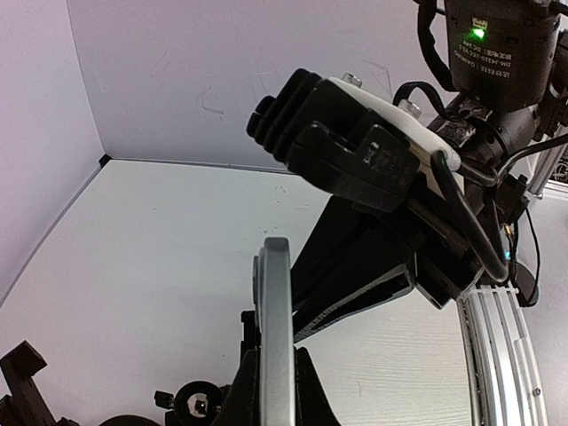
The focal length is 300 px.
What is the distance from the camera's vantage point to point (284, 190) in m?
0.55

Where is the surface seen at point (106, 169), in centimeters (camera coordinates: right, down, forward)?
(-38.3, -8.5, 60.7)

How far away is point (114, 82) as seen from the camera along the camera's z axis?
1.742ft

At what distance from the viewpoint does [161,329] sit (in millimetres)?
349

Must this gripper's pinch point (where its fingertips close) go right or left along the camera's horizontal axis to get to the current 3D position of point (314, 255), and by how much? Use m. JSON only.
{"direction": "right", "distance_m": 0.019}

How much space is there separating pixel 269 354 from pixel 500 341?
1.371 ft

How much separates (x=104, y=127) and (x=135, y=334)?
489 mm

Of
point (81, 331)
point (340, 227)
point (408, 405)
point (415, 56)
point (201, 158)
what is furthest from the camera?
point (201, 158)

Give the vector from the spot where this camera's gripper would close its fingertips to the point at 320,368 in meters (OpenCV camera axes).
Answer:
(0.053, 0.135, 0.224)

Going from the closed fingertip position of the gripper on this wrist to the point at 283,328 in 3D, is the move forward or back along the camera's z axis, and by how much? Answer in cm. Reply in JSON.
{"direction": "back", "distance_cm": 2.0}

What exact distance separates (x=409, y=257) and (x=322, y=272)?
46 mm

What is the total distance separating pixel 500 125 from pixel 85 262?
53.8cm

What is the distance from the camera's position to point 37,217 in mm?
461

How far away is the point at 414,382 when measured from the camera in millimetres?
294

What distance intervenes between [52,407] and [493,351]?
0.58 metres

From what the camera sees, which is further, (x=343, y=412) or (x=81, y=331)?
(x=81, y=331)

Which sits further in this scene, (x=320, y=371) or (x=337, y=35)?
(x=337, y=35)

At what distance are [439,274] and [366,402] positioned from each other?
0.807ft

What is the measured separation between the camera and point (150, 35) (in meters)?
0.46

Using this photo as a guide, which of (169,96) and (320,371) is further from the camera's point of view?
(169,96)

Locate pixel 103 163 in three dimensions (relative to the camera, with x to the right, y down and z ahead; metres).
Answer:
(-0.419, -0.107, 0.649)

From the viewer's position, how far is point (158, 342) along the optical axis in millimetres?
336

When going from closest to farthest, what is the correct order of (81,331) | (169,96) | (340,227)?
(340,227) < (81,331) < (169,96)

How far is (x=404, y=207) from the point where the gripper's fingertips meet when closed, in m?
0.09

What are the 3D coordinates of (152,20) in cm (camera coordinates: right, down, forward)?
(-22.3, -33.8, 44.4)

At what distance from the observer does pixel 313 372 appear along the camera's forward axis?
0.08 m

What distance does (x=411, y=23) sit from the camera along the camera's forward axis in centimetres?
39.6
